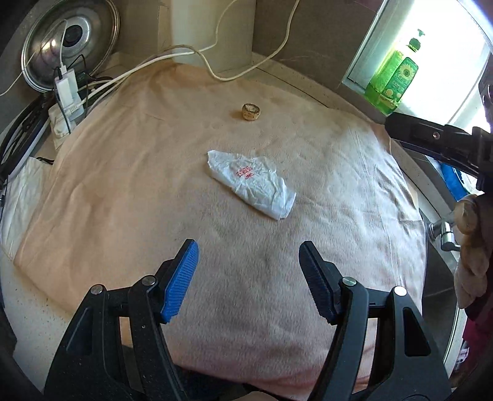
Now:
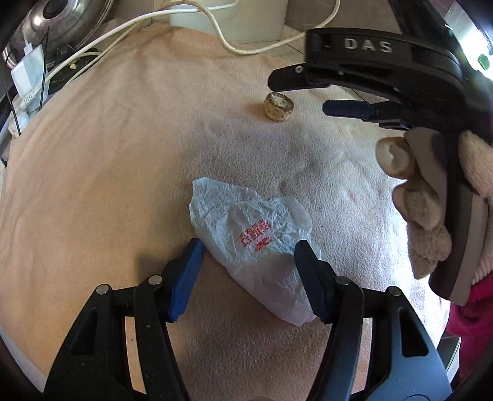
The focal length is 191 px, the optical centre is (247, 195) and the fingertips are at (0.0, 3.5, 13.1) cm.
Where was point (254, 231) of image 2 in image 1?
[244, 170]
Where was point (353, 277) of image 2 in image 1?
[309, 195]
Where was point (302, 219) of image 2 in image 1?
[270, 166]
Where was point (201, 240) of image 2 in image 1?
[215, 178]
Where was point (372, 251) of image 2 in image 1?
[321, 183]
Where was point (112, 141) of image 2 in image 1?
[152, 136]
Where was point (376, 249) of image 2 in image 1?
[323, 181]
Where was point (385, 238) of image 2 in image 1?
[330, 177]
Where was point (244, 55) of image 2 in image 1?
[226, 81]
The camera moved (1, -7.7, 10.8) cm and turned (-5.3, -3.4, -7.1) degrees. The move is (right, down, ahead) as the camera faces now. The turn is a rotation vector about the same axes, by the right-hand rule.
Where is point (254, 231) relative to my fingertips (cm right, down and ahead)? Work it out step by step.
Match in image 1: (244, 170)
Lens distortion: small
Without the rotation = (244, 170) rotated by (5.3, 3.4, 7.1) degrees = (260, 152)
Parallax in y = 152 - 231 = -79 px
Pixels from centre = 152 - 195 = -43 px
Depth = (focal length · move down - pixels from centre · move ahead) / parallax = (191 · (-7.7) - (-43) · 10.8) / (-79) = (-1470.7 - (-464.4)) / (-79) = -1006.3 / (-79) = 12.7 cm
Right of the camera = (x - centre x) · depth / focal length = (254 - 247) · 12.7 / 191 = 0.5 cm
Down from the camera = (y - centre y) · depth / focal length = (231 - 195) · 12.7 / 191 = 2.4 cm
Offset = (right, down, depth) - fingertips = (0.5, 2.4, 12.7) - (0.0, 3.5, 13.1) = (0.5, -1.1, -0.4) cm
Between the fingers? maybe
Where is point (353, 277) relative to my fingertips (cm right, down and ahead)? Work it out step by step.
Match in image 1: (309, 195)
Lens distortion: too large to triangulate
Depth by eye ≈ 12.5 cm
Right of the camera ≈ 8.5 cm
Down from the camera ≈ 6.5 cm
Offset = (right, down, depth) - fingertips = (8.5, 6.5, 12.5) - (0.0, 3.5, 13.1) = (8.5, 3.0, -0.6) cm
Between the fingers? no
